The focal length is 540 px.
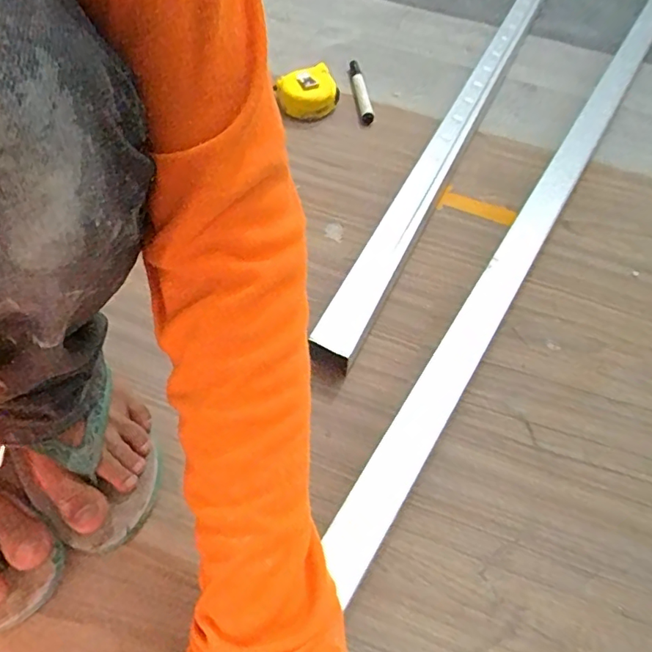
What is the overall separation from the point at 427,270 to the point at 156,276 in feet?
1.246

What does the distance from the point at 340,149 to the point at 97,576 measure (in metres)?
0.588

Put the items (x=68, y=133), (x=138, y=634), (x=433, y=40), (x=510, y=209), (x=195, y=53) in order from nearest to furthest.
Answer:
(x=68, y=133) → (x=195, y=53) → (x=138, y=634) → (x=510, y=209) → (x=433, y=40)

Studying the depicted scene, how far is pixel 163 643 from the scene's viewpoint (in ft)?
1.318

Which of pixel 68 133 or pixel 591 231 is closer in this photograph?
pixel 68 133

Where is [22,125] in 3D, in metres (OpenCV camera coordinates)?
(-0.092, -0.061, 0.161)

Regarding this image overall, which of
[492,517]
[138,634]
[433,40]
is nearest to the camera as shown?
[138,634]

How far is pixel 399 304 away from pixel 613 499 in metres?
0.276

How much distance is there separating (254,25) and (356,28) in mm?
773

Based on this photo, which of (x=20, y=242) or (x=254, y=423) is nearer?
(x=20, y=242)

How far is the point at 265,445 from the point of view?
286 mm

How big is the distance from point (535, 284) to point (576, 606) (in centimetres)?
33.3

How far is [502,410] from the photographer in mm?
527

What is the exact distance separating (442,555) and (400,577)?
0.132ft

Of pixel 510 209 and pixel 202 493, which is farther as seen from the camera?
pixel 510 209

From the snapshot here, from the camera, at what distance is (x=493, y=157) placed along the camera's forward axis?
2.391 feet

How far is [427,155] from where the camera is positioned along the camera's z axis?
0.711 m

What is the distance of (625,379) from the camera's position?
0.548 metres

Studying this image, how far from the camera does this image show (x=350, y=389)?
1.764 feet

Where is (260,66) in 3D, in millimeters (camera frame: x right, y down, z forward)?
(-29, -115, 238)

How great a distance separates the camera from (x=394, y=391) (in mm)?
536

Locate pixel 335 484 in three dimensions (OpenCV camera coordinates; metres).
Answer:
(0.008, 0.141, 0.477)

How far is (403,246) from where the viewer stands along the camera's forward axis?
1.973 ft
